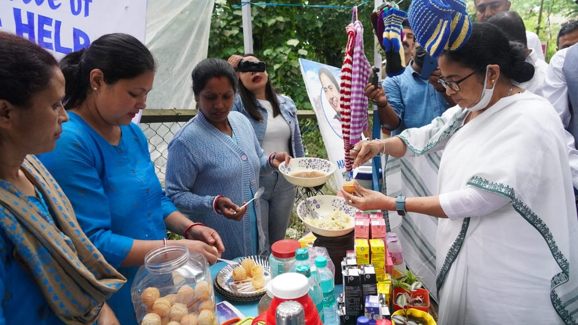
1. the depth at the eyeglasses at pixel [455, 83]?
About 135.7 cm from the camera.
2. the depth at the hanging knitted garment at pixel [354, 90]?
About 166.1 cm from the camera.
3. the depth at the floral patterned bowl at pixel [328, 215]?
About 162.8 cm from the camera.
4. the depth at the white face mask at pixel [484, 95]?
About 135.0 cm from the camera.
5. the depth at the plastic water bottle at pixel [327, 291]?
About 118.6 cm from the camera.
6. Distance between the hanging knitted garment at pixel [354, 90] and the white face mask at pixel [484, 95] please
Close to 48.5 cm.
